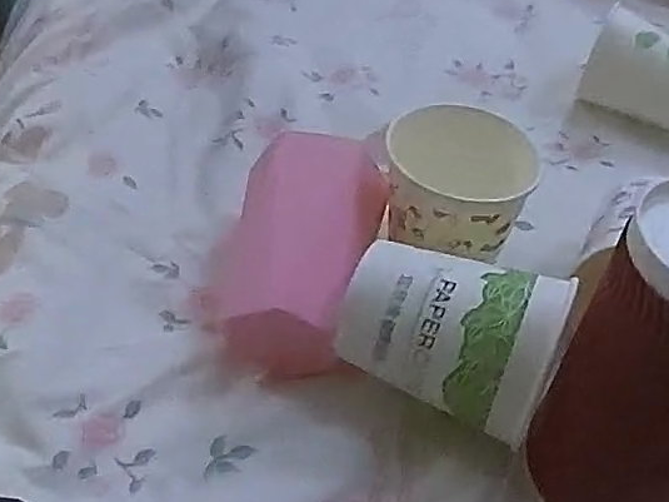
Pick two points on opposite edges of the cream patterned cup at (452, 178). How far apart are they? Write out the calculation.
Real size ≈ 6.2 cm
Edges: (386, 164), (529, 195)
Size in pixels = √((529 − 386)² + (195 − 164)²) = 146 px
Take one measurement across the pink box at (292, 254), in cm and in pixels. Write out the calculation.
Real size ≈ 11.0 cm
Edges: (255, 371), (330, 135)
Size in pixels = √((330 − 255)² + (371 − 135)²) = 248 px
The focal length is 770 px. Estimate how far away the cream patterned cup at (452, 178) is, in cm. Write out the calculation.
Depth = focal length × real size / size in pixels = 770 × 6.2 / 146 = 32.7 cm
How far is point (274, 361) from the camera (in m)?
0.321
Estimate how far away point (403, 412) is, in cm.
31.9
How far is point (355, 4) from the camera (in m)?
0.549
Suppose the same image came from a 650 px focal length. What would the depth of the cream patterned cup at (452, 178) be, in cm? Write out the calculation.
Depth = focal length × real size / size in pixels = 650 × 6.2 / 146 = 27.6 cm
